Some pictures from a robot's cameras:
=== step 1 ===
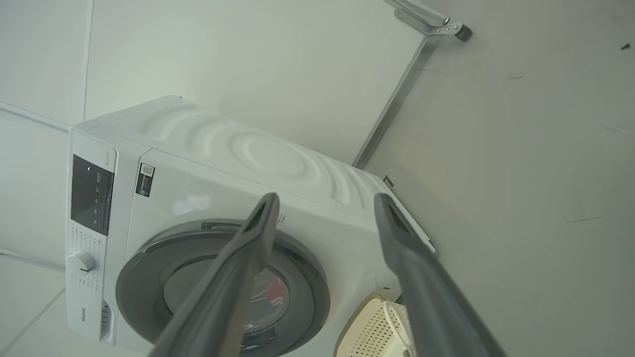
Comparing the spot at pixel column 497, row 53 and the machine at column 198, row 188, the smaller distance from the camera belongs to the machine at column 198, row 188.
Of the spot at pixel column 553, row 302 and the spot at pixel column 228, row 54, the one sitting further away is the spot at pixel column 228, row 54.
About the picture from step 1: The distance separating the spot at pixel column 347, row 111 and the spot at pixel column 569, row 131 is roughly 27.6 in.
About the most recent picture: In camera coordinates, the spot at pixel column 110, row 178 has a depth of 16.7 in.
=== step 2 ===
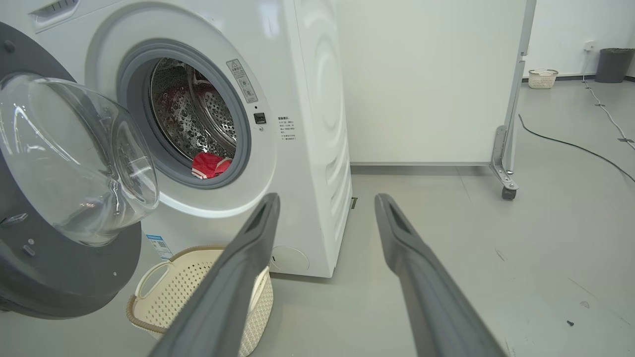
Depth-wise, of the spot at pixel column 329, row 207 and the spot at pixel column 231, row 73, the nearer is the spot at pixel column 231, row 73.
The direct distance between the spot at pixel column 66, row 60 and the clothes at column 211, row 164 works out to 14.3 in.
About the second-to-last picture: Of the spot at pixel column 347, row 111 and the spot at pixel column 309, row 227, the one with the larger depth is the spot at pixel column 347, row 111.
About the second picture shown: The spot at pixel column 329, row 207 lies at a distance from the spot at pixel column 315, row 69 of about 12.2 in.
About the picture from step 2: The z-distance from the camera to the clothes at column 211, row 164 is 25.0 in.
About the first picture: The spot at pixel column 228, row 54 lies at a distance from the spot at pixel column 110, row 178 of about 24.7 in.
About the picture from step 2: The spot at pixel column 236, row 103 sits 18.5 in from the camera.
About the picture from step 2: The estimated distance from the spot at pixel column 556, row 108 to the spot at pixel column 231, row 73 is 85.5 in.
